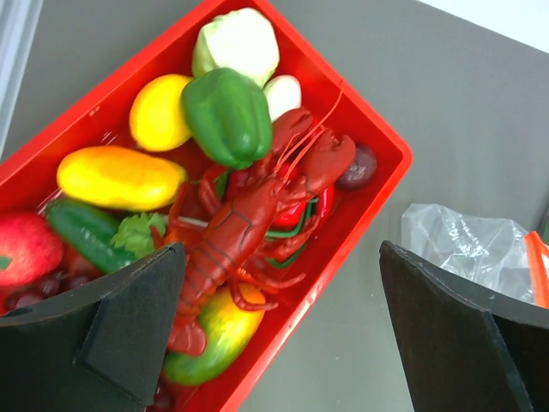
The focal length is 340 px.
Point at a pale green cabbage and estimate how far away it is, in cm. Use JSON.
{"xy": [236, 39], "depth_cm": 32.4}
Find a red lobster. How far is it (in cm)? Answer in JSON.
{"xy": [257, 206], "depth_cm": 30.8}
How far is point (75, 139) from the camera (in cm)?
30.9
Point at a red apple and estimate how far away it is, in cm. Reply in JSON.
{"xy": [26, 249], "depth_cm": 28.4}
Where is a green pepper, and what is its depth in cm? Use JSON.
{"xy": [227, 116], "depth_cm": 28.8}
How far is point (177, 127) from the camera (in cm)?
34.5
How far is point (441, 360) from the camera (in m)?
0.09
